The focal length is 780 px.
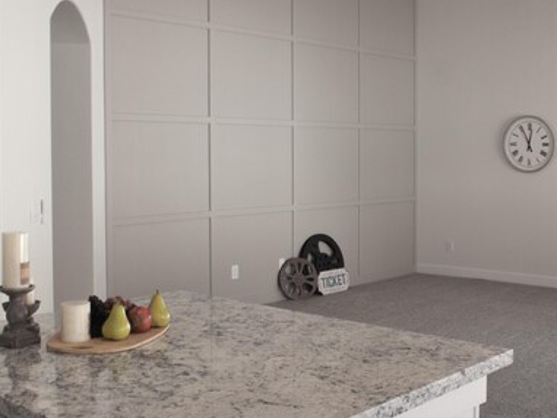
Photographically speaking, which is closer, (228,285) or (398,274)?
(228,285)

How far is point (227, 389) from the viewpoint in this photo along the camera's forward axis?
67.0 inches

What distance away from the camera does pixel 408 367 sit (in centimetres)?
185

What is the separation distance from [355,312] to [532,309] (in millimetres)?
1561

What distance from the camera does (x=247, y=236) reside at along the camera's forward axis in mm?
6832

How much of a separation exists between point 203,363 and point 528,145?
21.5ft

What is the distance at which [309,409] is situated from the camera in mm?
1555

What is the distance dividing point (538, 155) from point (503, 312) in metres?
1.96

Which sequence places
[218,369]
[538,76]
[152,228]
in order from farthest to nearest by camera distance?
1. [538,76]
2. [152,228]
3. [218,369]

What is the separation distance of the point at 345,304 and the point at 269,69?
2205 millimetres

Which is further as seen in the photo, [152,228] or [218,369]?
[152,228]

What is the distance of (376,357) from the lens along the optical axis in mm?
1937

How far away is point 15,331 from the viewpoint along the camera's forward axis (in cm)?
209

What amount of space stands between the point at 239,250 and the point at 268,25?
6.55 ft

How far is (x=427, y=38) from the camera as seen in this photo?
8451 millimetres

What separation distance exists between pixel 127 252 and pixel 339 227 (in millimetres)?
2464

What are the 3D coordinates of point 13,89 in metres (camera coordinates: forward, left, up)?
(4.25, 1.40, 0.63)

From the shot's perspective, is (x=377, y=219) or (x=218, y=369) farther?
(x=377, y=219)

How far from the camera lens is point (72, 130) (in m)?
5.65

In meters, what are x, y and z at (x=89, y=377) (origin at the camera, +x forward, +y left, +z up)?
(1.81, 0.42, -0.38)

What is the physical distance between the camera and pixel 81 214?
5650 mm

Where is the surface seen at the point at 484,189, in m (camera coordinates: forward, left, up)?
(8.15, -2.20, 0.21)

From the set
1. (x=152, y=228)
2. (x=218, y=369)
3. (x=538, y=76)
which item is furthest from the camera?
(x=538, y=76)
